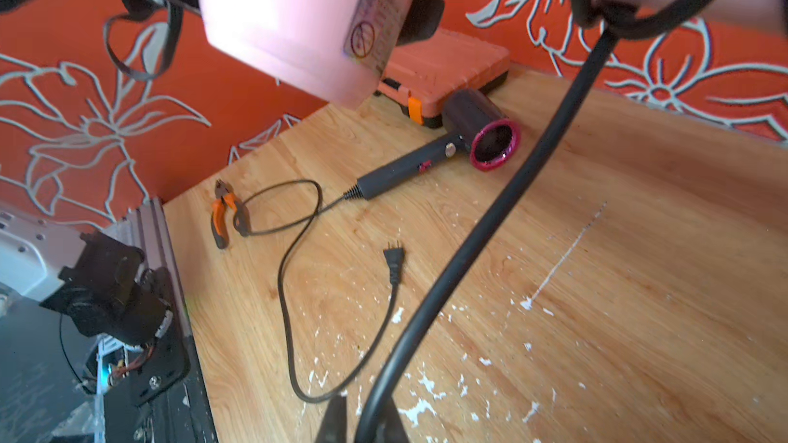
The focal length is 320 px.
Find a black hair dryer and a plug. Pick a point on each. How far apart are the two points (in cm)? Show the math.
Black hair dryer: at (482, 134), depth ≈ 44.0 cm
Plug: at (395, 251), depth ≈ 41.8 cm
Offset in the image plane ≈ 19.0 cm
Depth offset = 44.0 − 41.8 = 2.2 cm
Straight-line distance = √(offset in the image plane² + depth offset²) = √(19.0² + 2.2²) = 19.1 cm
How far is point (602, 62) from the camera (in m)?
0.099
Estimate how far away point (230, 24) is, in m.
0.106
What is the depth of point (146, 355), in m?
0.424
